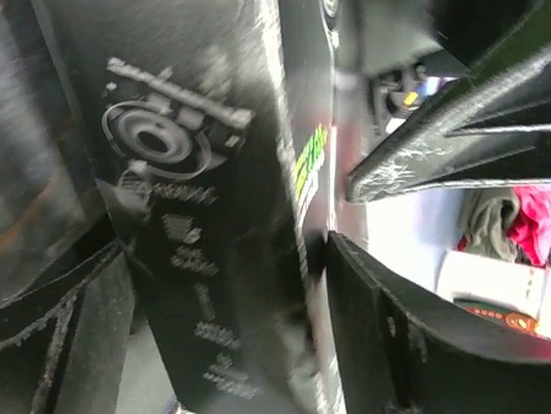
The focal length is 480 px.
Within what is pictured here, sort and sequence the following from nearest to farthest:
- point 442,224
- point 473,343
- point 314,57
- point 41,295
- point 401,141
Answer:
point 473,343 → point 41,295 → point 314,57 → point 401,141 → point 442,224

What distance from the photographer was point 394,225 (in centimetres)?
45.7

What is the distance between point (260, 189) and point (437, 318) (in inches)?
1.73

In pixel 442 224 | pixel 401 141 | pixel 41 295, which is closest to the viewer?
pixel 41 295

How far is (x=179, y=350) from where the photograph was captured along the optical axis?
146 millimetres

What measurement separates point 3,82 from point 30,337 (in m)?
0.07

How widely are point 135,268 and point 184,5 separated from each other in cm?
7.3

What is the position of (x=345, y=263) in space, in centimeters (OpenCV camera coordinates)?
(1.8, 1.4, 12.6)

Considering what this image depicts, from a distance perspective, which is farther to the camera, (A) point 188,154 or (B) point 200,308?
(B) point 200,308

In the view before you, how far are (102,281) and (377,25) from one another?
0.15m

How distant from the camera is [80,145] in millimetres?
137

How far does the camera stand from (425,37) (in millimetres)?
212

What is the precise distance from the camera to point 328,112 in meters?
0.14

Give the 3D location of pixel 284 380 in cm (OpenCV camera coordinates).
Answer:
(0.2, 5.0, 14.1)

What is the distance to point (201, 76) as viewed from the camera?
3.66 inches

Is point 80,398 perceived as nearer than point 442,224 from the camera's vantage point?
Yes

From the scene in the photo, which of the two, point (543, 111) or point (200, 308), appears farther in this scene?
point (543, 111)

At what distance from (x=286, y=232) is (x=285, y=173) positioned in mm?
16

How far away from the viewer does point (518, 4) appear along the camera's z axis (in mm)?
173

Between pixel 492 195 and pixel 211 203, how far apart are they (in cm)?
70.2

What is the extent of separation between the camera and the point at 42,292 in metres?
0.10

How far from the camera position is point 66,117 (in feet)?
0.43

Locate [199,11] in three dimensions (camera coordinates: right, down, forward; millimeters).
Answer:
(-14, -36, 86)
